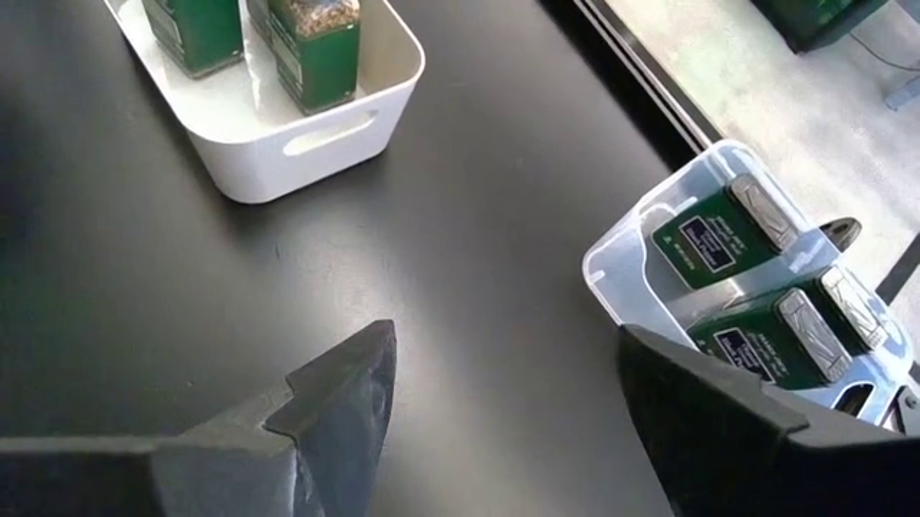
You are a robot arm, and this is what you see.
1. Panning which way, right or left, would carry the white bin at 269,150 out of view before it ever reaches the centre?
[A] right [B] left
A
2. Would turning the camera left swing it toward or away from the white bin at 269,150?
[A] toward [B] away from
A
